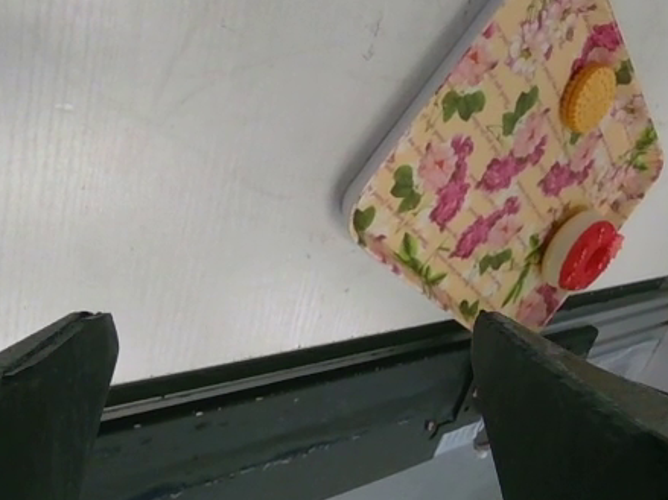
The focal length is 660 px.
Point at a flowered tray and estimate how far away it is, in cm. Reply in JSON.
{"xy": [489, 172], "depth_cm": 44.0}
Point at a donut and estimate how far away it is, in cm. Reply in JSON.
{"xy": [583, 245], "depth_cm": 51.3}
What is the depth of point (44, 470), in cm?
11.2
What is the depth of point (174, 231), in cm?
32.5
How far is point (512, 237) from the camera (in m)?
0.50
